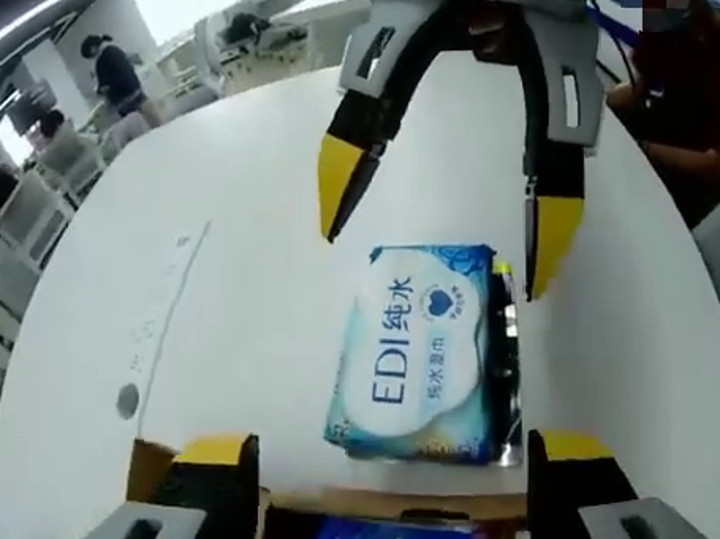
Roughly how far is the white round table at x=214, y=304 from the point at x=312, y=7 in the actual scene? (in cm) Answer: 204.6 centimeters.
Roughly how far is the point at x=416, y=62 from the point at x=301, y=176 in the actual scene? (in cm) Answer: 29.2 centimeters.
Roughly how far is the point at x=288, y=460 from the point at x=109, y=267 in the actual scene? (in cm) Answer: 43.0 centimeters.
